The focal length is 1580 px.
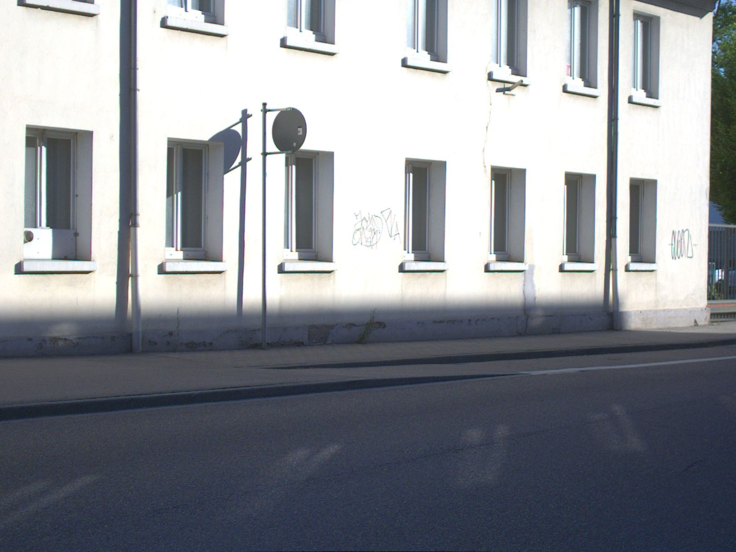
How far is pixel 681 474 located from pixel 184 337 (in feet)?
31.1

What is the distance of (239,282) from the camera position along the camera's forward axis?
2048 centimetres

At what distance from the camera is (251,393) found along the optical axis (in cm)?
1502

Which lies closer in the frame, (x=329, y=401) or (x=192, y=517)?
(x=192, y=517)

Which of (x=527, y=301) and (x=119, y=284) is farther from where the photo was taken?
(x=527, y=301)

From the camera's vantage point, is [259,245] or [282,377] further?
[259,245]

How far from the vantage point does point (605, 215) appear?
27.6m

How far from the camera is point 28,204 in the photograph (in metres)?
17.8

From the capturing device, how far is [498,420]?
14477mm

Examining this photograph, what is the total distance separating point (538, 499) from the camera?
32.6ft

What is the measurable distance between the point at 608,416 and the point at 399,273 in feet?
28.1

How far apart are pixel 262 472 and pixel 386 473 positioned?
86 centimetres

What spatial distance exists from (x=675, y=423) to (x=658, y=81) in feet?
52.4

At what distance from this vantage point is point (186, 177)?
66.0 feet

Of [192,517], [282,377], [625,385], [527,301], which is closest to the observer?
[192,517]

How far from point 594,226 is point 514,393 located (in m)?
11.6

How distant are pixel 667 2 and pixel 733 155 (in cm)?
861

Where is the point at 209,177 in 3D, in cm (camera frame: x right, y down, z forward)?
(-208, -127, 2059)

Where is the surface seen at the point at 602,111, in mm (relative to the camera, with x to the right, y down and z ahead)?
(4073, -2832, 27340)

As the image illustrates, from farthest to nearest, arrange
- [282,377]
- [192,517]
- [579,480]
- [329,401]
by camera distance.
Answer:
[282,377]
[329,401]
[579,480]
[192,517]

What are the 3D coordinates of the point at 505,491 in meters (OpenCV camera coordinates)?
(0.90, 1.40, 10.28)

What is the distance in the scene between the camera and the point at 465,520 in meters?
9.11

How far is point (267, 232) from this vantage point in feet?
68.4
